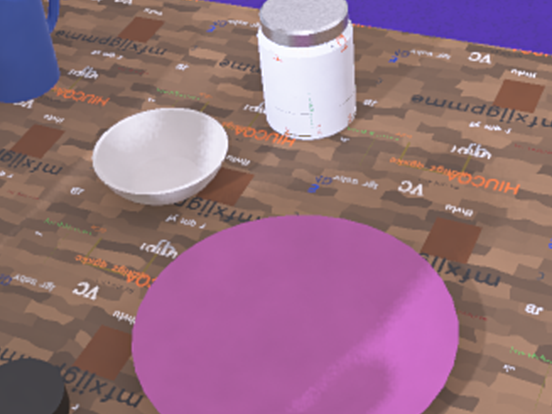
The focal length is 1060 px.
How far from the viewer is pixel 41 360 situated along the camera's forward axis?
26.22 inches

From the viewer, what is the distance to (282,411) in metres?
0.641

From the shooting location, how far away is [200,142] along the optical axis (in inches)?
32.46

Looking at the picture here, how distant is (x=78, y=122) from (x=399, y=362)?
369mm

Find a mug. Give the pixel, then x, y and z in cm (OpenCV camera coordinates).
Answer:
[9,26], at (-22.1, -15.0, 86.2)

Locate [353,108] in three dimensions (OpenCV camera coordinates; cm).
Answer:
(6.1, -7.7, 84.0)

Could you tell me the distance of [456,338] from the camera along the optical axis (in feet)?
2.152

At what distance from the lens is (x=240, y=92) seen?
894mm

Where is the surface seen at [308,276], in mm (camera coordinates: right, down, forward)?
(21, 47, 723)

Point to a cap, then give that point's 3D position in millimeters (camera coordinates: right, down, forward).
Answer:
[21, 404], at (-156, 121, 641)

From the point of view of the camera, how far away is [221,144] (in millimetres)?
798

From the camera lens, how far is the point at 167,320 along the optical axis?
691 mm

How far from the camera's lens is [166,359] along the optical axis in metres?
0.667
